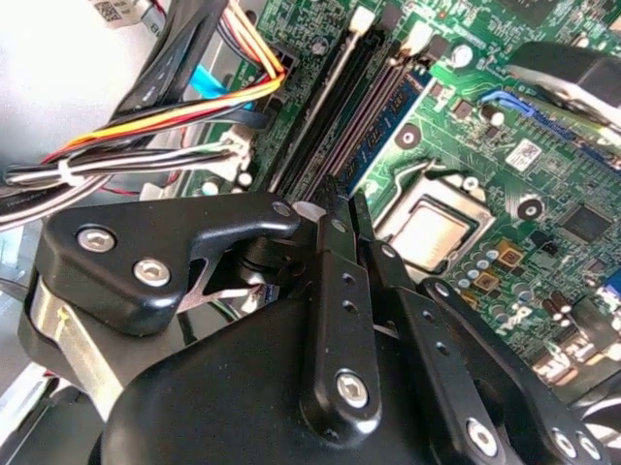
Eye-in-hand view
- deeper object, the spot at pixel (383, 71) vs the spot at pixel (447, 356): The spot at pixel (383, 71)
- the spot at pixel (292, 61) depth estimate: 0.139 metres
- distance camera to the spot at pixel (513, 294): 0.218 metres
- depth to the spot at pixel (235, 136): 0.157 metres
- est. distance the spot at pixel (447, 356) to the spot at pixel (292, 61): 0.111 metres
- the spot at pixel (62, 255) depth from viewpoint: 0.068 metres
- the spot at pixel (235, 136) / the spot at pixel (62, 255) distance: 0.099 metres
